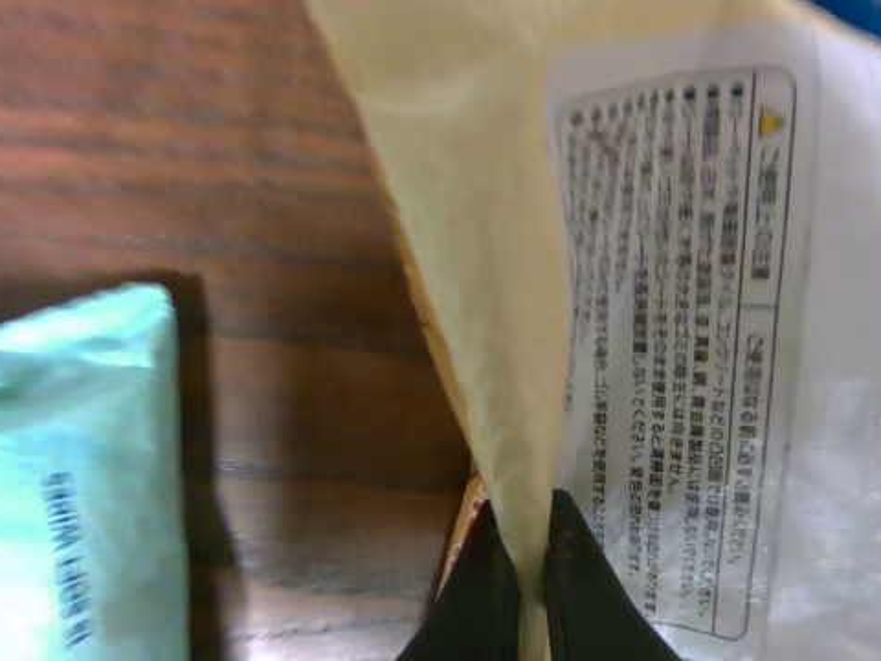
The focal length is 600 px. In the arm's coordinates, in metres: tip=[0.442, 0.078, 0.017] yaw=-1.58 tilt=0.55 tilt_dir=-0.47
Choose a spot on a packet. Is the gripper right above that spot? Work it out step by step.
Packet: pixel (59, 560)
Spot straight below the gripper: (510, 546)
Error right in the image ~ -0.064 m
Error up in the image ~ 0.001 m
Image right, in the arm's axes = (cos(yaw), sin(yaw)) = (cos(-1.58), sin(-1.58)) = (-0.009, -1.000)
Image up, in the arm's axes = (-sin(yaw), cos(yaw)) = (1.000, -0.009)
Move = error right * image right + error up * image up = -0.064 * (-0.009, -1.000) + 0.001 * (1.000, -0.009) = (0.002, 0.064) m
New position = tip + move = (0.442, 0.078) + (0.002, 0.064) = (0.444, 0.142) m
Distance to move = sqrt(0.002**2 + 0.064**2) = 0.064 m
Lined up (within 0.02 m)? 0.064 >= 0.02, so no
